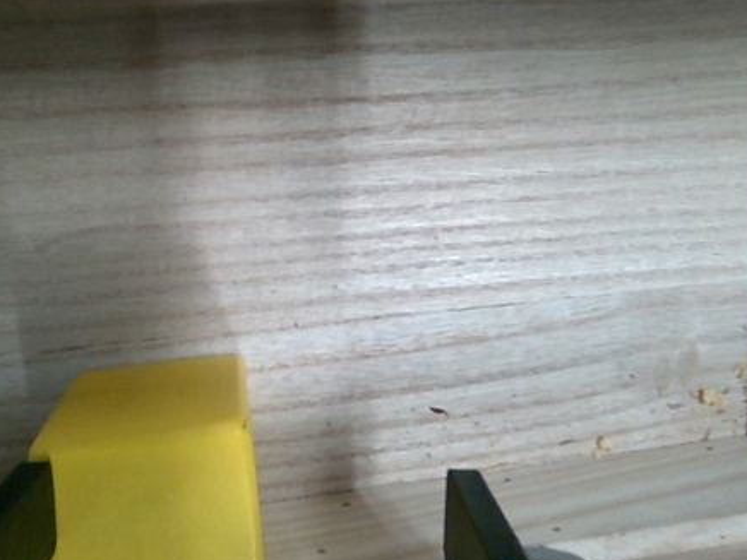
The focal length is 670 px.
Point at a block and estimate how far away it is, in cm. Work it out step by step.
Location: (156, 499)
Edge pixels: (55, 510), (258, 483)
Span in pixels = √((258 − 55)² + (510 − 483)²) = 205 px
Real span ≈ 4.5 cm
Distance from the camera = focal length × real span / span in pixels = 670 × 4.5 / 205 = 14.7 cm
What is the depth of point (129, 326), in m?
0.193
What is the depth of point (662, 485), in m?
0.202
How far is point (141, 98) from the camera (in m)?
0.183
